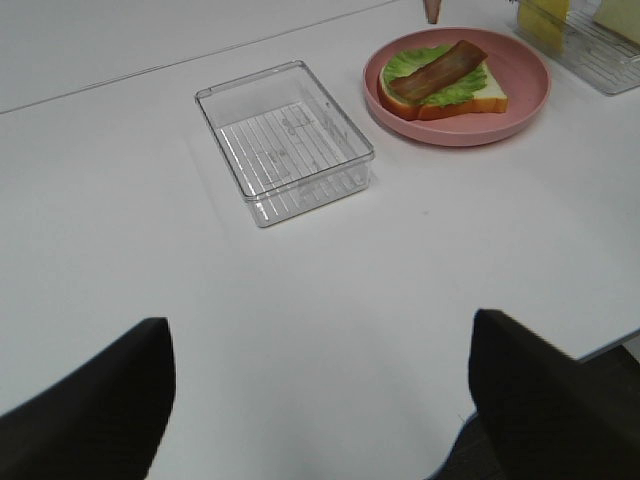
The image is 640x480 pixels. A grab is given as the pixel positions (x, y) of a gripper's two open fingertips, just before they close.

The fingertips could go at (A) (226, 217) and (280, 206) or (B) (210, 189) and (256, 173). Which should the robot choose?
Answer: B

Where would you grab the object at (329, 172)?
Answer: [[197, 160], [244, 148]]

